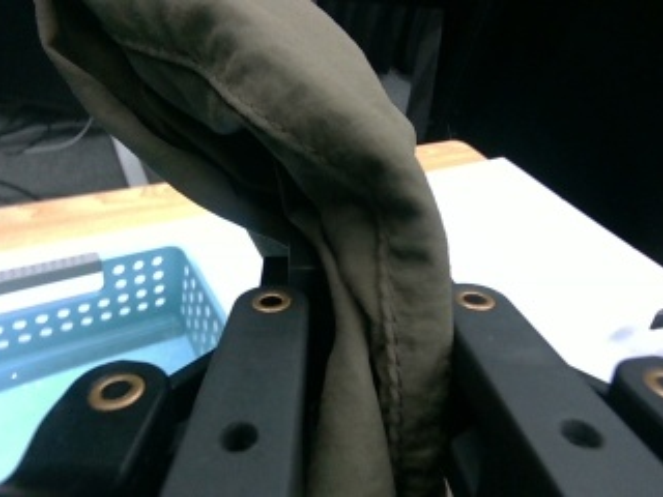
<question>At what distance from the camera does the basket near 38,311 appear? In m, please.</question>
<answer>Approx. 0.324 metres.</answer>
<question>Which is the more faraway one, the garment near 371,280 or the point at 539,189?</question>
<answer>The point at 539,189.</answer>
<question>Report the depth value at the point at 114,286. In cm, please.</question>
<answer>Approx. 34.7 centimetres.</answer>
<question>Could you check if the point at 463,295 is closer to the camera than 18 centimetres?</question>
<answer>Yes.</answer>
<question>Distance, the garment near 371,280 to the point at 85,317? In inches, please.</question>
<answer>Approx. 13.6 inches.</answer>
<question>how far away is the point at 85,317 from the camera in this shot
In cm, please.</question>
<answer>Approx. 35.0 centimetres.</answer>
